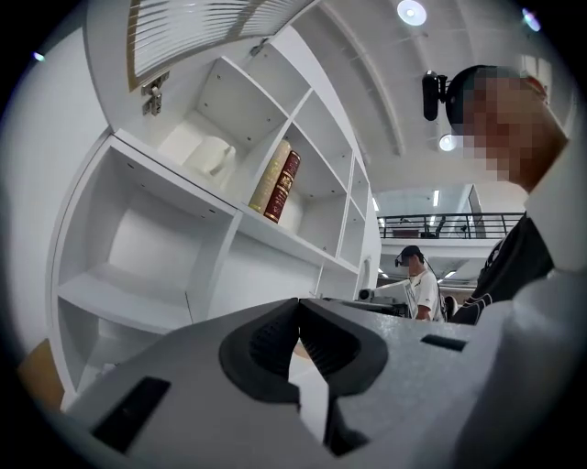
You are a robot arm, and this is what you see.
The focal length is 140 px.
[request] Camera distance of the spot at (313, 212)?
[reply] 68.9 centimetres
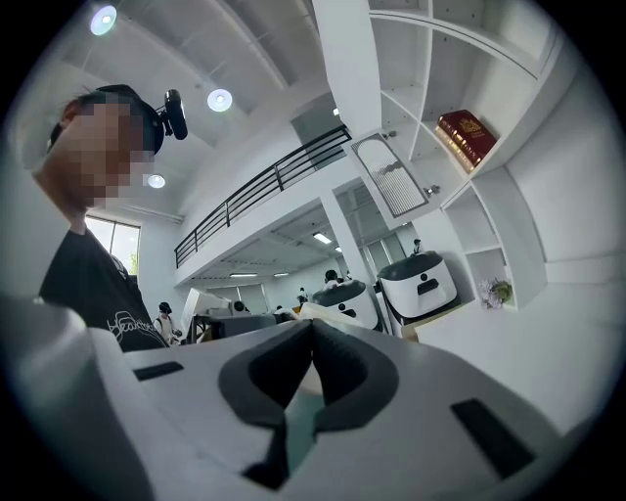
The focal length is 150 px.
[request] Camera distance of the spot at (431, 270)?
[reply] 87.8 centimetres
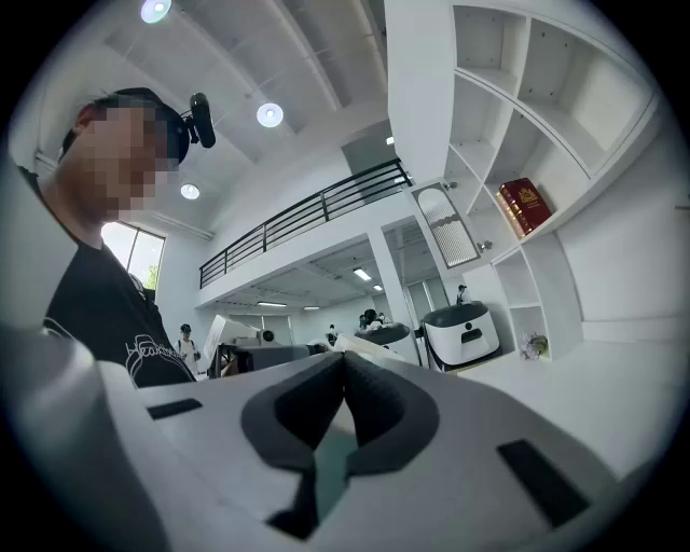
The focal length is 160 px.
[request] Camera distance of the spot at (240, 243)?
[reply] 358.1 centimetres
